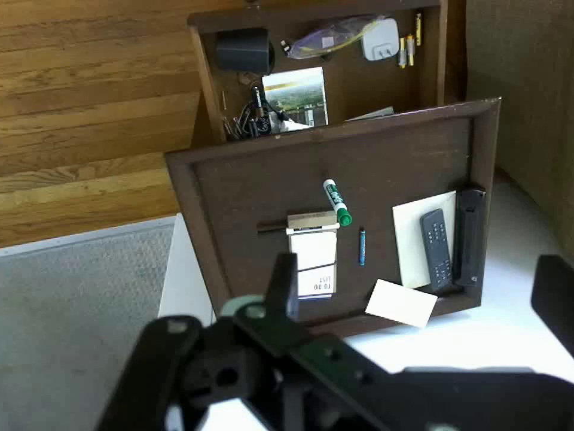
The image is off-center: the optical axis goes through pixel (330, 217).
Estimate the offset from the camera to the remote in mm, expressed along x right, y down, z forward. (187, 57, 777)
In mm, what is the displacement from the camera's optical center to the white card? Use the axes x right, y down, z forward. (138, 170, 853)
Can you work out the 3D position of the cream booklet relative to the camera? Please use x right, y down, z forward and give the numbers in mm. (143, 54, 796)
